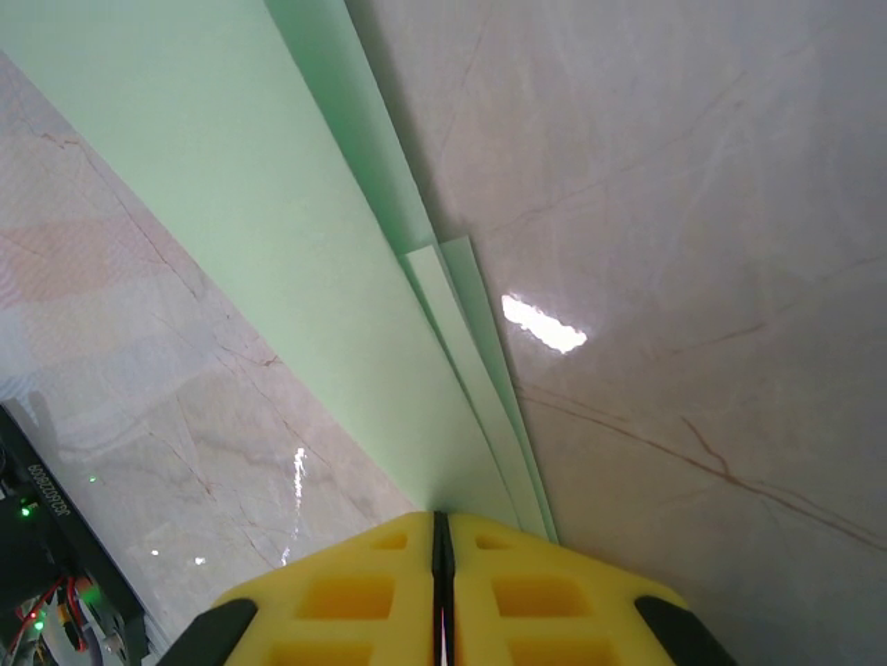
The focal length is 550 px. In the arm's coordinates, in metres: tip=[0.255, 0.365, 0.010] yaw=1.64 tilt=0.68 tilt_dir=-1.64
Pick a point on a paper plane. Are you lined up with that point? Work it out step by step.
Paper plane: at (236, 208)
Where the gripper would land if it went straight down: (452, 534)
Error right in the image ~ -0.050 m
Error up in the image ~ 0.052 m
Image right, in the arm's axes = (cos(yaw), sin(yaw)) = (cos(1.64), sin(1.64)) = (-0.069, 0.998)
Image up, in the arm's axes = (-sin(yaw), cos(yaw)) = (-0.998, -0.069)
Move = error right * image right + error up * image up = -0.050 * (-0.069, 0.998) + 0.052 * (-0.998, -0.069) = (-0.048, -0.053) m
Goal = tip + move = (0.255, 0.365) + (-0.048, -0.053) = (0.207, 0.312) m
Distance to move = sqrt((-0.048)**2 + (-0.053)**2) = 0.072 m
Lined up (within 0.02 m)? 0.072 >= 0.02, so no
